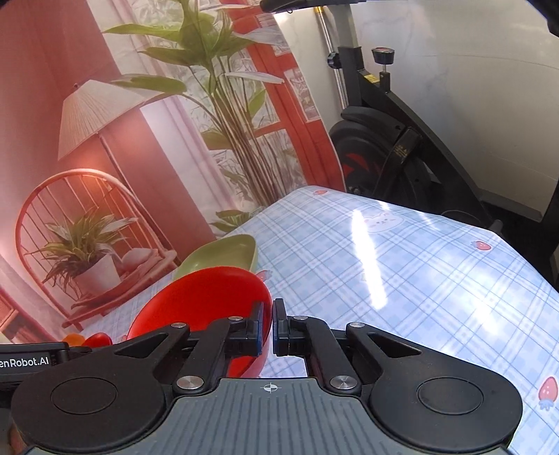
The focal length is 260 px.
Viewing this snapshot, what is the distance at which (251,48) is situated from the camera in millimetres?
496

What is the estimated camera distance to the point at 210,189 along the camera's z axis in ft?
2.068

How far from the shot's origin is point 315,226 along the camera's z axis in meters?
0.409

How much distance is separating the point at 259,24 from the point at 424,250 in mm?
615

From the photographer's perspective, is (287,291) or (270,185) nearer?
(287,291)

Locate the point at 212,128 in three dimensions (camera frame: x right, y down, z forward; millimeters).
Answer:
(-129, -270, 563)

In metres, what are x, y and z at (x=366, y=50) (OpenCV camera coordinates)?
(0.364, -0.717, 0.722)

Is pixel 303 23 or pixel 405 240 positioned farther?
pixel 303 23

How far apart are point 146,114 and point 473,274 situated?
648 millimetres

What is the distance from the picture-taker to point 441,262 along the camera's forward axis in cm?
25.1

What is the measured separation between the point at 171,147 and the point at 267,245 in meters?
0.338

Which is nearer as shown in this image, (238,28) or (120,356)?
(120,356)

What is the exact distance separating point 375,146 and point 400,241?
45.1cm

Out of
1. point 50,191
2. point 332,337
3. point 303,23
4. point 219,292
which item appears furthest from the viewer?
point 303,23

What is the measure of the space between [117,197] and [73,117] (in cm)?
23.1

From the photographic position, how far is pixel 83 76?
0.379 meters

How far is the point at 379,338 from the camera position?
78 mm

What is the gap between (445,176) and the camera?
492mm

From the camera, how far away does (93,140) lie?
458 millimetres

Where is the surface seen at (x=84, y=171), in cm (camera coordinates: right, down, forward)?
(-42.3, -16.9, 47.8)

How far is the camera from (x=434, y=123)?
2.255ft

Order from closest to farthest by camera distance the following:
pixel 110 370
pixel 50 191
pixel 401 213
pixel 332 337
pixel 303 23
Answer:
1. pixel 110 370
2. pixel 332 337
3. pixel 401 213
4. pixel 50 191
5. pixel 303 23

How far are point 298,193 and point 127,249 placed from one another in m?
0.445
